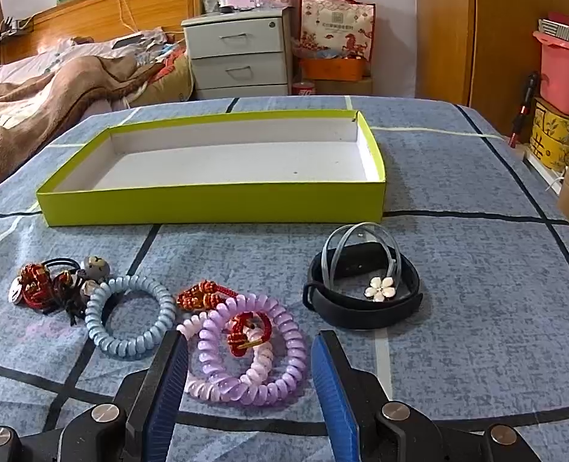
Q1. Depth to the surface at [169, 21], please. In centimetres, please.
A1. Looks like 158.5 centimetres.

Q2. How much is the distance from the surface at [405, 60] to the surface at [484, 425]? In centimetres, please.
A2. Close to 188.9 centimetres.

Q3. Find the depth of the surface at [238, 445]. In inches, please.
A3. It's roughly 5.3 inches from the lens.

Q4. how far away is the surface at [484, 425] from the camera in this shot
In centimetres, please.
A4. Around 13.4 centimetres.

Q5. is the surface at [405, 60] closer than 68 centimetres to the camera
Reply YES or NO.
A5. NO

